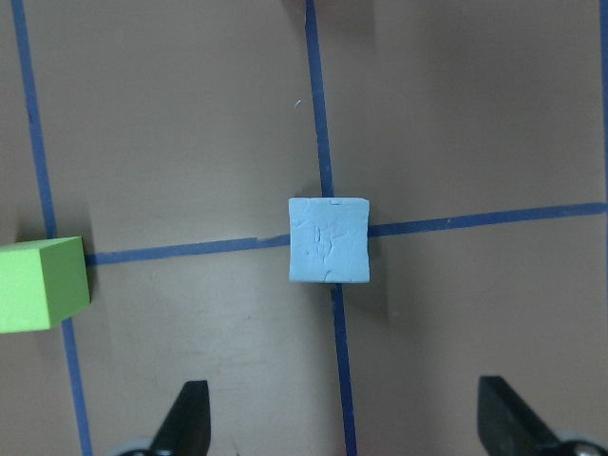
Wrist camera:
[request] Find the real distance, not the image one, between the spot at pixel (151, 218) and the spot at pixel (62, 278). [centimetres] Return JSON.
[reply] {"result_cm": 7.5}
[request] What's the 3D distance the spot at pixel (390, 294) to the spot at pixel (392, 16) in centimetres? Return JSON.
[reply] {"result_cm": 21.0}
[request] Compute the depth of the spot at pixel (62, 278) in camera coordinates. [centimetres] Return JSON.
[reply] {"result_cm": 31.4}
